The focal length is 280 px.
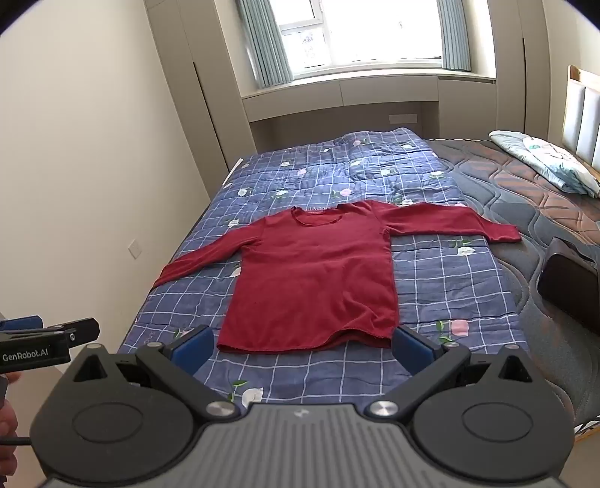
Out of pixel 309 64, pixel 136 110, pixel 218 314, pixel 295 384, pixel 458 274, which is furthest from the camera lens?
pixel 309 64

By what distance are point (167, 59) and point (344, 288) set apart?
213.3cm

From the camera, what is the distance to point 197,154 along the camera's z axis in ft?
6.760

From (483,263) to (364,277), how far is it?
30.0 centimetres

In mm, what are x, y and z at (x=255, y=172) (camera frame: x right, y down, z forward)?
(-231, -433, 1301)

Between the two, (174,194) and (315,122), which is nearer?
(174,194)

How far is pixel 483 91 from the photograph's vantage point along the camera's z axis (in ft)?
4.495

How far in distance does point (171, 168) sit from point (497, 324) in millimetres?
2104

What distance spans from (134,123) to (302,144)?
144.9 centimetres

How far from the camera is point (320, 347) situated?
51.9cm

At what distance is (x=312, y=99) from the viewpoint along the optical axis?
168.0 centimetres

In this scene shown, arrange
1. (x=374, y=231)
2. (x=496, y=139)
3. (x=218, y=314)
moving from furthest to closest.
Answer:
(x=496, y=139) → (x=374, y=231) → (x=218, y=314)

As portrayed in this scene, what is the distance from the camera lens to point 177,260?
85.9cm

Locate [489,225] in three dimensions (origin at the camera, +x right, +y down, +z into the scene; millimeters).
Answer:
(561, -110, 696)

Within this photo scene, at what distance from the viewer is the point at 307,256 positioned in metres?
0.740

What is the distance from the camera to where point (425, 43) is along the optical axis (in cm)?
172.2

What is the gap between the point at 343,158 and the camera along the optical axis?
124.0cm

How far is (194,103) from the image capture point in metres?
1.762

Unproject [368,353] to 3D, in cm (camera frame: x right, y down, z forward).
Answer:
(12.1, 16.9, 48.7)

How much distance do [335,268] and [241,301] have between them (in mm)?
241

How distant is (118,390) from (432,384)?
0.269 ft

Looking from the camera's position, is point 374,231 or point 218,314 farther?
point 374,231

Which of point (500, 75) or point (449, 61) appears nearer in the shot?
point (500, 75)
